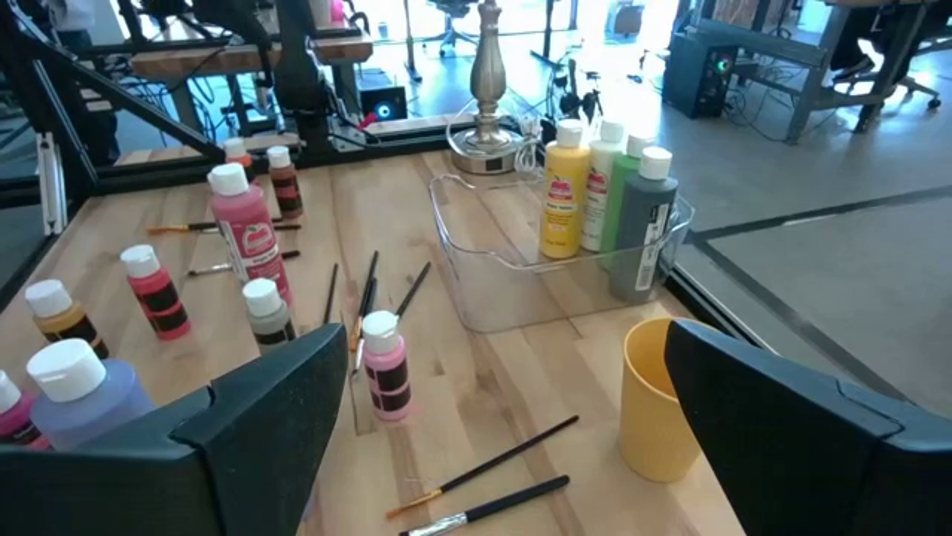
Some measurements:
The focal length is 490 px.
**For the white cap near <64, 367> to have a smaller x coordinate than the yellow paint bottle near <567, 154>, which way must the x-axis increase across the image: right or left?**
right

**If we cropped this photo down to only its right half, would the green paint bottle near <626, 166> still be in it?**
yes

**In the camera image, the yellow paint bottle near <567, 154> is present on which side of the white cap near <64, 367>: right or left?**
right

**Would a gripper starting at the left edge of the image have less or more risk of hitting the green paint bottle near <626, 166> than one at the right edge?**
less

**Suppose both were swapped for identical balls at the same spots. Which ball would appear larger, the yellow paint bottle near <567, 154> or the white cap near <64, 367>?**
the white cap

**If the camera may only move in a straight line, which of the green paint bottle near <626, 166> or the white cap near <64, 367> is the longer trip to bump?**
the green paint bottle

